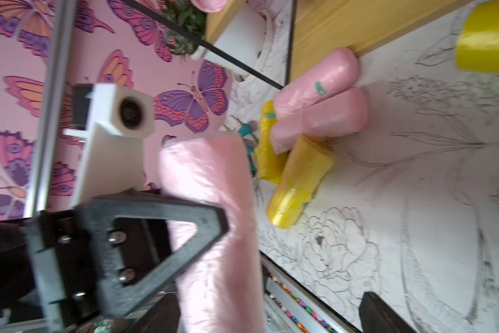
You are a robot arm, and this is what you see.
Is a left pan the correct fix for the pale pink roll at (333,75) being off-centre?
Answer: no
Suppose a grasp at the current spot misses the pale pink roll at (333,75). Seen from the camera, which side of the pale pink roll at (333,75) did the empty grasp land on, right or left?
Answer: left
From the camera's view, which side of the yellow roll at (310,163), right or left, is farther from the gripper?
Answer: right
